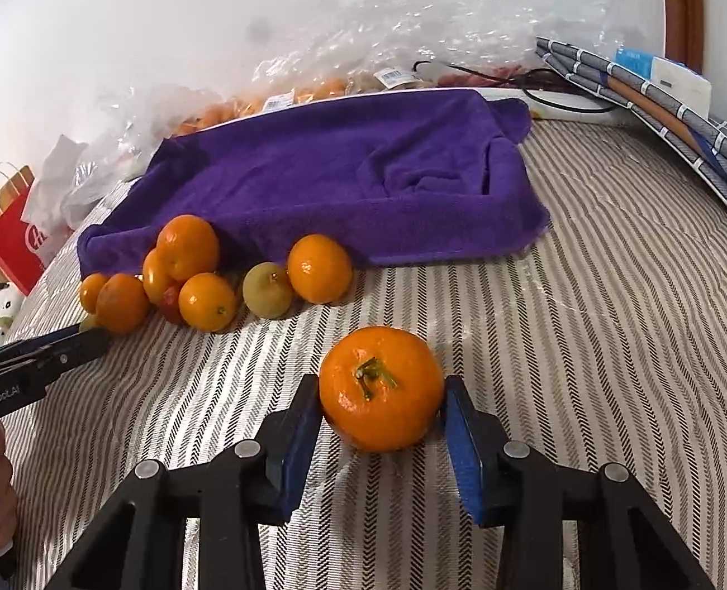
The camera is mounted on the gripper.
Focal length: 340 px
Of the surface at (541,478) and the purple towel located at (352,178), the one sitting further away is the purple towel located at (352,178).
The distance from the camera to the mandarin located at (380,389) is 10.1 centimetres.
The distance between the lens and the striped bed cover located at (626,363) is 11.7 centimetres.
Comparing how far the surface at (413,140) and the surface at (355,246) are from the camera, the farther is the surface at (413,140).
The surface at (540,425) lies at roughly 11.1 centimetres from the camera.
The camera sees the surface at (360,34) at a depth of 37.5 centimetres.
